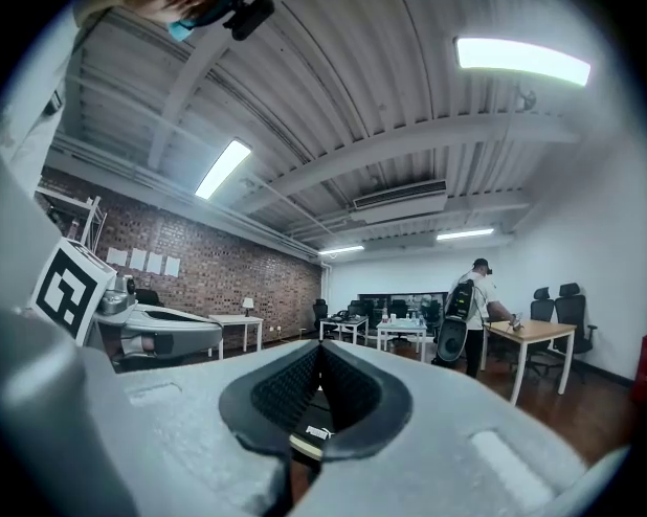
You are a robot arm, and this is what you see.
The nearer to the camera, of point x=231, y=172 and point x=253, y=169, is point x=231, y=172.
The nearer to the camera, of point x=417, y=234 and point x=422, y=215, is point x=422, y=215.
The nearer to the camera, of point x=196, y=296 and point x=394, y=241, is point x=196, y=296.
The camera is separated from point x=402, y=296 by 4.19 meters.
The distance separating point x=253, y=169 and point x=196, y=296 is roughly 2.27 meters.
